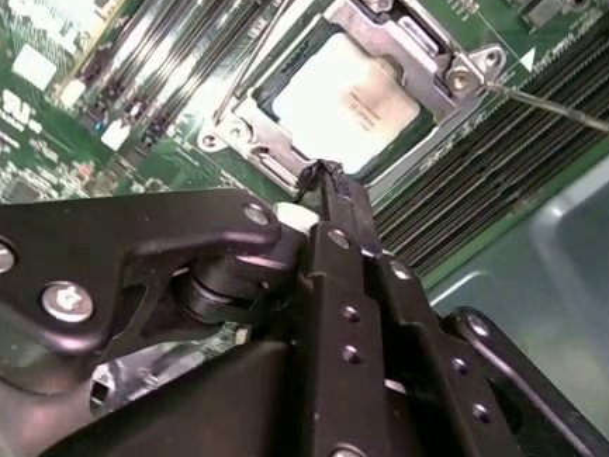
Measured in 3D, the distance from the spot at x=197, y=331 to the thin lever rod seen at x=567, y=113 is 0.170 m.
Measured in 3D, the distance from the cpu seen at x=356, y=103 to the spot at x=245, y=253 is 0.111 m.
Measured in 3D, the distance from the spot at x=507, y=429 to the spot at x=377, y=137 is 0.141 m.
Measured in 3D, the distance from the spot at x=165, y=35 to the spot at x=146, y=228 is 0.125 m.
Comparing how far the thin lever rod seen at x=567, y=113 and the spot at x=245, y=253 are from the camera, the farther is the thin lever rod seen at x=567, y=113.
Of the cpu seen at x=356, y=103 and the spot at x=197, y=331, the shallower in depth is the spot at x=197, y=331.
